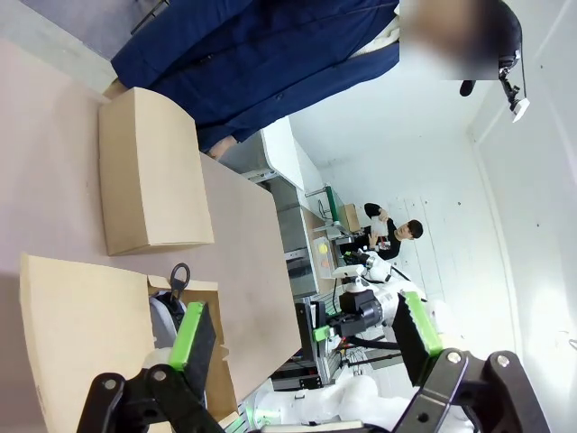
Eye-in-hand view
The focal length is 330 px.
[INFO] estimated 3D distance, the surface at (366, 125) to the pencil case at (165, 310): 11.6 ft
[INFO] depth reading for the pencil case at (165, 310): 1.3 ft
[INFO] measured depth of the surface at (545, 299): 7.5 ft
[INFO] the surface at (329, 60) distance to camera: 2.0 ft
